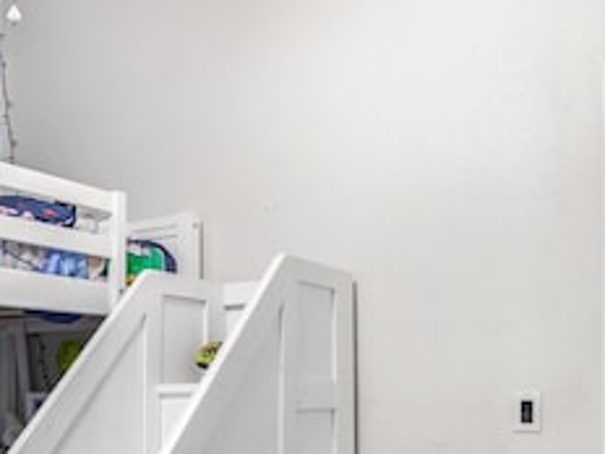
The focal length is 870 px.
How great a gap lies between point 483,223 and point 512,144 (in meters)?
0.23

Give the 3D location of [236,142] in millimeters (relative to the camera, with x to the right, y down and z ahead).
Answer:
(-249, -293, 3198)

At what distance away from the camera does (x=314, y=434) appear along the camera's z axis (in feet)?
8.48

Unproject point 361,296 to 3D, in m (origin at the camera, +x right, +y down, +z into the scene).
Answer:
(0.18, 0.23, 2.86)

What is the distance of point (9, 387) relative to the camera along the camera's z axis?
3380 millimetres

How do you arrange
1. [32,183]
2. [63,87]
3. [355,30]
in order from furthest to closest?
[63,87] → [355,30] → [32,183]

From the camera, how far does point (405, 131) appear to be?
288cm

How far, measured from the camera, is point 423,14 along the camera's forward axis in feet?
9.54

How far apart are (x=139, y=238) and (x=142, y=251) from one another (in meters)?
0.23

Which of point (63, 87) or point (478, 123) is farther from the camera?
point (63, 87)

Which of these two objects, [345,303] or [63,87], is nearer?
[345,303]

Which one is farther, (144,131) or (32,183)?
(144,131)

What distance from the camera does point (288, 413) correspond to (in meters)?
2.43

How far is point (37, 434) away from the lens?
2102mm

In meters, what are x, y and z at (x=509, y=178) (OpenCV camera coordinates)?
(0.57, -0.12, 2.70)

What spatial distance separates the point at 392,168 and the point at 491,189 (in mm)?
317

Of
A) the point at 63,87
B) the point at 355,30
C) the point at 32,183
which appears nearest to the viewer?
the point at 32,183

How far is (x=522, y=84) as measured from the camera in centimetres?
274

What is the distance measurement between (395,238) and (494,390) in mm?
551

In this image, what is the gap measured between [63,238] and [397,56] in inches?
47.0

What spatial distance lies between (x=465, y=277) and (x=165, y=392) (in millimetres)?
948

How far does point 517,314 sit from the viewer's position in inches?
104

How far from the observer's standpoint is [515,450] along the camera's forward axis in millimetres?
2574
